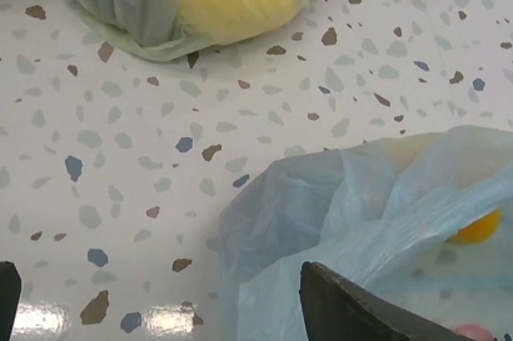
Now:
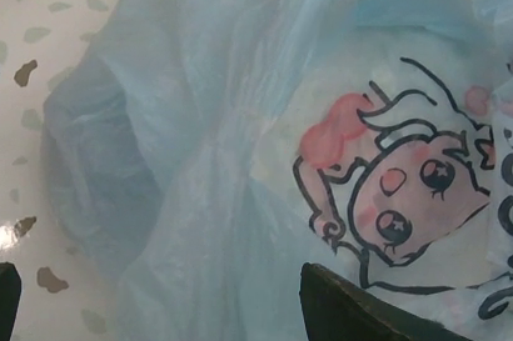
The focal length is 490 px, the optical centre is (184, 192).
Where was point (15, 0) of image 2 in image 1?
[216, 100]
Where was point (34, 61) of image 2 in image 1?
[219, 145]
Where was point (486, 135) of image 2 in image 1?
out of view
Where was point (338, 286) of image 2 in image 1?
on the gripper
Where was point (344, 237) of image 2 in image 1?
out of view
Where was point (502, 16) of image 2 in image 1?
out of view
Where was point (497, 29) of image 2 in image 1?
out of view
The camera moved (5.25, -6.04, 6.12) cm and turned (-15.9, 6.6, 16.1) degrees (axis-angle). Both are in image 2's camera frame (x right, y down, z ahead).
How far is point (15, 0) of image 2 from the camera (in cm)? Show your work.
Match in image 1: (216, 100)
Lens distortion: small
With the camera's turn undone = (216, 100) rotated by (15.9, -6.6, -16.1) degrees = (110, -49)
Shift in x = 110 − 15 = 95 px
Pixels from centre = 110 − 184 = -74 px
Depth = (focal length × move right − pixels from centre × move ahead) / shift = (490 × 5.25 − (-74) × 6.12) / 95 = (2572.5 − (-452.88)) / 95 = 3025.38 / 95 = 31.8 cm
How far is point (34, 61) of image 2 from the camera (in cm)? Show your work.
Match in image 1: (219, 145)
Lens distortion: small
With the camera's turn undone = (219, 145) rotated by (15.9, -6.6, -16.1) degrees = (128, 1)
Shift in x = 128 − 34 = 94 px
Pixels from centre = 128 − 184 = -56 px
Depth = (focal length × move right − pixels from centre × move ahead) / shift = (490 × 5.25 − (-56) × 6.12) / 94 = (2572.5 − (-342.72)) / 94 = 2915.22 / 94 = 31.0 cm
